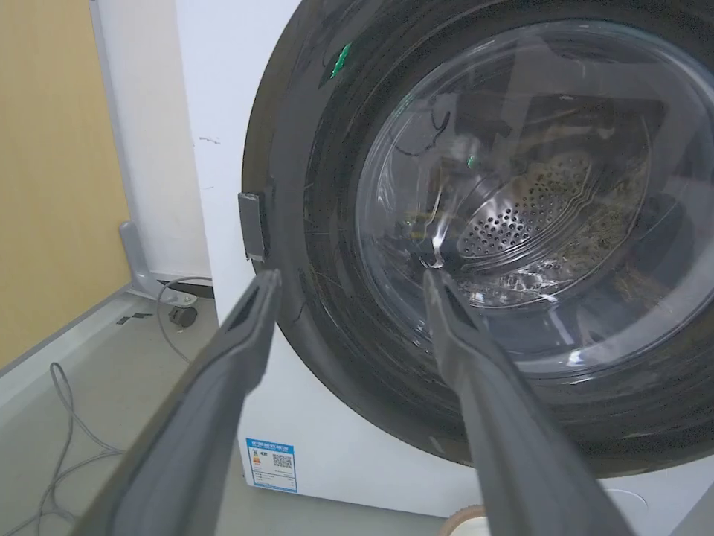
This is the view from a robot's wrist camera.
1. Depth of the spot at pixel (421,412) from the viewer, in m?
roughly 0.382 m
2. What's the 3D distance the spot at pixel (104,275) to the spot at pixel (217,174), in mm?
roughly 782 mm
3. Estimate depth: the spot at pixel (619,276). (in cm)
roughly 36.0 cm
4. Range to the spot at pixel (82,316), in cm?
roughly 86.9 cm
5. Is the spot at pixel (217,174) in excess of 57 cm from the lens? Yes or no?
no
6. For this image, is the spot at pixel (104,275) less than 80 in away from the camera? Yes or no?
yes
